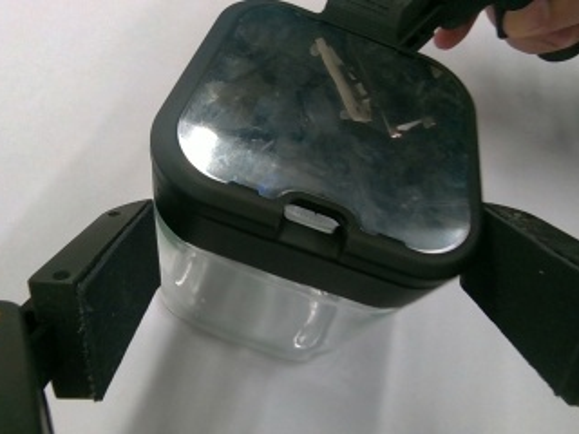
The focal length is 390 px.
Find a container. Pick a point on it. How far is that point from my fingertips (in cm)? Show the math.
Where the fingertips would meet: pixel (306, 224), depth: about 11.2 cm
Container: pixel (317, 199), depth: about 8.2 cm
Ahead = object depth - fingertip depth = 8.2 - 11.2 = -3.0 cm
Right of the fingertips: about 0.0 cm
Down from the fingertips: about -0.6 cm
Straight-line distance = sqrt(ahead^2 + right^2 + down^2) = sqrt((-3.0)^2 + 0.0^2 + (-0.6)^2) = 3.1 cm
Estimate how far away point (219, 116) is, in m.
0.089
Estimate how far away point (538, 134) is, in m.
0.257
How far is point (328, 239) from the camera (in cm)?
8.0
